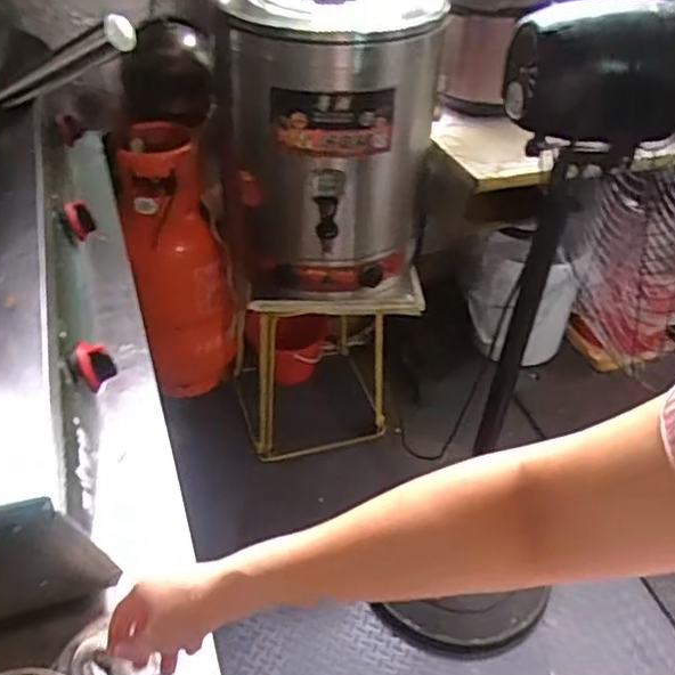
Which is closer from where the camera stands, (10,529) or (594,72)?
(10,529)

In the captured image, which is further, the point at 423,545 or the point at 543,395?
the point at 543,395

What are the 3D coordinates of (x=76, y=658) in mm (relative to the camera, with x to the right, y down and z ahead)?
(-209, 257, 527)

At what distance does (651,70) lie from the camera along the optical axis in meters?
0.720

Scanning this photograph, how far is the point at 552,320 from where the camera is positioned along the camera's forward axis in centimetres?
179.9

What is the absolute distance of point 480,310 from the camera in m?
1.800

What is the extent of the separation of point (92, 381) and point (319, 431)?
1.332 metres

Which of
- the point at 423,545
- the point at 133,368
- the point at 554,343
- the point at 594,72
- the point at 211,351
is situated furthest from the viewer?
the point at 554,343

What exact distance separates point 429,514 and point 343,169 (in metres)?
0.891

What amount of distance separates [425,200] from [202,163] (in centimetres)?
52.6

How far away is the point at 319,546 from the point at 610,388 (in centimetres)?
162.2

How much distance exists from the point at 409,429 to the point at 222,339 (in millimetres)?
543

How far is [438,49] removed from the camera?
1.172 meters

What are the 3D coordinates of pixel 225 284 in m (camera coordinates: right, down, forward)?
(-0.251, -0.118, 1.493)

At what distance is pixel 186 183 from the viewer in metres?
1.416

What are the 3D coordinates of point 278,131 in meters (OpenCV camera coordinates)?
(-0.099, -0.345, 1.133)

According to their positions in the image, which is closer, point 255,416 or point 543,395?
point 255,416

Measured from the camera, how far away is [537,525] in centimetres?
35.7

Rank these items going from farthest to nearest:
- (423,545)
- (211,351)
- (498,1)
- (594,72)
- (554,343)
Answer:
(554,343)
(211,351)
(498,1)
(594,72)
(423,545)

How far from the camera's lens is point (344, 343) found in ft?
6.146

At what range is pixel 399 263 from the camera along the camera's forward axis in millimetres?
1391

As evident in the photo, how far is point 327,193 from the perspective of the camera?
1.195 m

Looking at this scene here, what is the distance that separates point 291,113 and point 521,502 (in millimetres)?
897
